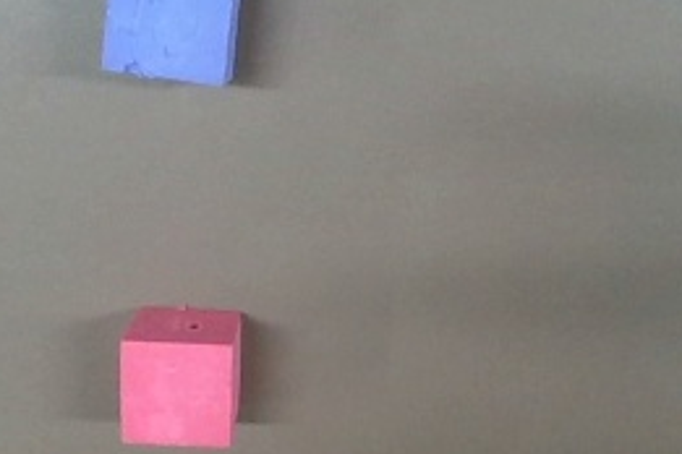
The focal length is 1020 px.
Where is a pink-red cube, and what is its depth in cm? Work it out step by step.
Position in the image: (181, 377)
Edge pixels: (175, 447), (184, 309)
Size in the image = √((184 − 175)² + (447 − 309)²) = 138 px
Physical size ≈ 7.7 cm
Distance = focal length × physical size / size in the image = 1020 × 7.7 / 138 = 56.9 cm
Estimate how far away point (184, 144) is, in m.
0.570
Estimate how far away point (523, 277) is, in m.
0.591
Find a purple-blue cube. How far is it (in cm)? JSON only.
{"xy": [176, 22], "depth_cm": 49.9}
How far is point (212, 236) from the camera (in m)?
0.582
